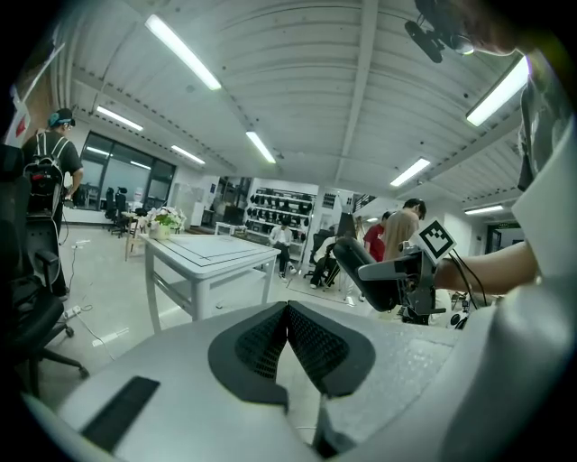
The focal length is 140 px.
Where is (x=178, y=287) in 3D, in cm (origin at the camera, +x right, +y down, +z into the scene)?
(-53.7, 28.0, 53.8)

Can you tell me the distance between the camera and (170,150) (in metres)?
3.36

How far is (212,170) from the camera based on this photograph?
4.63m

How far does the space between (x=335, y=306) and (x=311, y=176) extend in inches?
150.96

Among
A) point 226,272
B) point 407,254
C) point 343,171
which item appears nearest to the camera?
point 407,254

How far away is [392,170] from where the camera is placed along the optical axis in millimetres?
2621

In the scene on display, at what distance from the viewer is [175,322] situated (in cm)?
90.8

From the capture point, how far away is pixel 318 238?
3181 millimetres

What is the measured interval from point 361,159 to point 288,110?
1931 millimetres

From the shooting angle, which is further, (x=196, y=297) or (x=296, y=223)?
(x=296, y=223)

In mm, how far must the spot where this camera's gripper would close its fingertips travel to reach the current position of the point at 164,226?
821

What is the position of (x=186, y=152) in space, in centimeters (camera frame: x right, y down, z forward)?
(-288.6, -223.6, 302.5)

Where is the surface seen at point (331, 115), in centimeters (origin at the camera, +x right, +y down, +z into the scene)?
(70.1, -184.7, 171.0)

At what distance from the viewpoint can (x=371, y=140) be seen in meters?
1.97

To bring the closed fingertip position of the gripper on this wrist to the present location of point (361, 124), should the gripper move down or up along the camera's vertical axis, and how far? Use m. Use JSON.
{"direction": "up", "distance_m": 1.784}

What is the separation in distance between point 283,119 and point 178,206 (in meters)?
4.65

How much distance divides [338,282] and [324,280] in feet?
1.49

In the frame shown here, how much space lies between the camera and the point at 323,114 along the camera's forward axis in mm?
1736

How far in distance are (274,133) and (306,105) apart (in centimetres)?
104.9

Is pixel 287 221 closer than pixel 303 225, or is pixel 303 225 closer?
pixel 287 221

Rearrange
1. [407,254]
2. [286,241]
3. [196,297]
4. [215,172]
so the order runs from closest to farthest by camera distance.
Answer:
[407,254]
[196,297]
[286,241]
[215,172]

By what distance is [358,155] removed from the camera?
101.67 inches

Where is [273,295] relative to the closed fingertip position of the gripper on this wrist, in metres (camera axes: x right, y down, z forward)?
(-0.209, 0.904, 1.781)

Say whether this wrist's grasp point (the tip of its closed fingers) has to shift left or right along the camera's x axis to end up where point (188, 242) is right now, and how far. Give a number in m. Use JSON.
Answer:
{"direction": "left", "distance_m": 0.590}

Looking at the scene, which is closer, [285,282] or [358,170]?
[285,282]

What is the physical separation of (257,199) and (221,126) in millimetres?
2263

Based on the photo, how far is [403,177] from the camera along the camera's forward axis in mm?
2183
